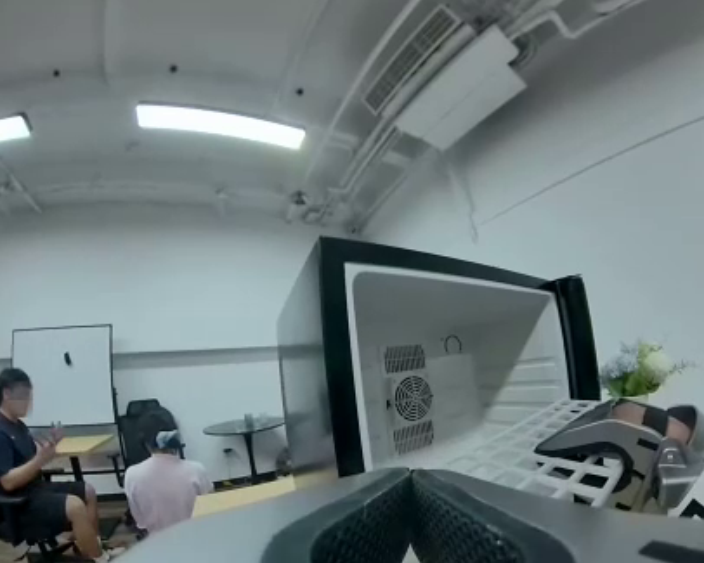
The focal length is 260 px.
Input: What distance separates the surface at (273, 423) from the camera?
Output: Approx. 226.9cm
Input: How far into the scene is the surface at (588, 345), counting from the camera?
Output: Approx. 31.2cm
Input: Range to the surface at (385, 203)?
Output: Approx. 322.8cm
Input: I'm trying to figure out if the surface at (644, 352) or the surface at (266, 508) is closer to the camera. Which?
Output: The surface at (266, 508)
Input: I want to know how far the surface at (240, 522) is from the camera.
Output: Approx. 5.7cm
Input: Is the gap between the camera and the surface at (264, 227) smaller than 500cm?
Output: Yes
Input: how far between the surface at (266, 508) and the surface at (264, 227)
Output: Approx. 335.0cm
